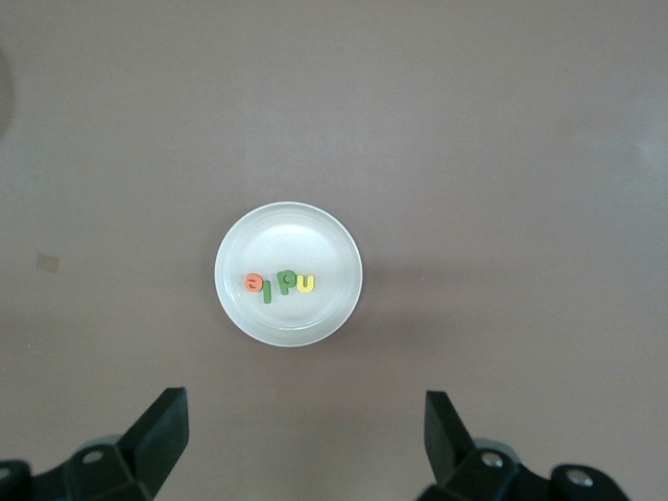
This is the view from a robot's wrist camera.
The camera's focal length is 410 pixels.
Depth comparison between pixel (74,477) and pixel (267,231): which is farther? Answer: Pixel (267,231).
I want to know how far pixel (556,358) is from the camera. Answer: 58.6 cm.
What is the depth value of pixel (152,258)? Answer: 56.4 cm.
Determine the distance from pixel (152,258) to pixel (239,26). Answer: 33.3 cm.
